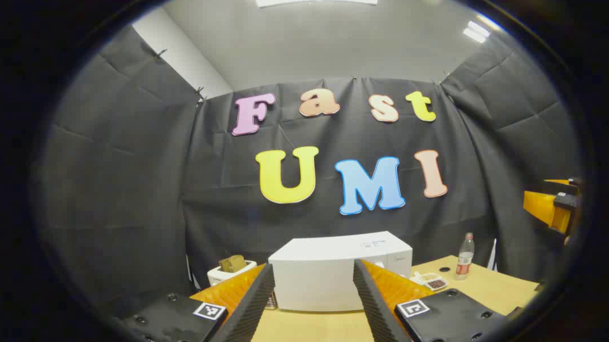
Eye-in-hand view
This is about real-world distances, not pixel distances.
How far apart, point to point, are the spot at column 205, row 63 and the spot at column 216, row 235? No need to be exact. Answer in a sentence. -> A straight line from the spot at column 205, row 63 to the spot at column 216, row 235 would be 99 inches long.
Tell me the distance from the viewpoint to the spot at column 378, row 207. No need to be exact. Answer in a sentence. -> The spot at column 378, row 207 lies at roughly 35 inches from the camera.
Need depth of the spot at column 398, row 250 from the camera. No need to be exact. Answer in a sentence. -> The range from the camera to the spot at column 398, row 250 is 17 inches.
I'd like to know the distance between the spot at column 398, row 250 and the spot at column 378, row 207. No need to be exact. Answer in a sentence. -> The estimated distance from the spot at column 378, row 207 to the spot at column 398, row 250 is 19 inches.
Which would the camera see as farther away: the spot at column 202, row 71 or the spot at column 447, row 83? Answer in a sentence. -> Of the spot at column 202, row 71 and the spot at column 447, row 83, the camera is farther from the spot at column 202, row 71.
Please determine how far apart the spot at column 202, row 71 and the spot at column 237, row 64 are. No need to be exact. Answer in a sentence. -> The actual distance between the spot at column 202, row 71 and the spot at column 237, row 64 is close to 23 inches.
